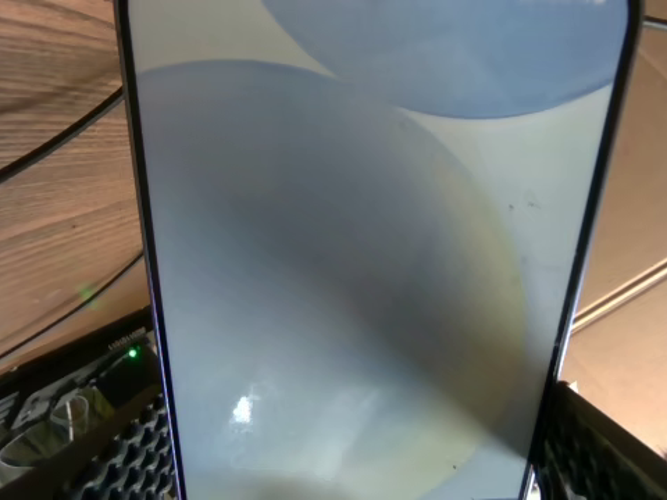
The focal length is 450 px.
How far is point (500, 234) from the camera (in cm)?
7.3
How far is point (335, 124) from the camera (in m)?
0.068
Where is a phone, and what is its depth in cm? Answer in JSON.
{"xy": [374, 134], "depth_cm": 6.8}
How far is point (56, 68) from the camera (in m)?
0.179
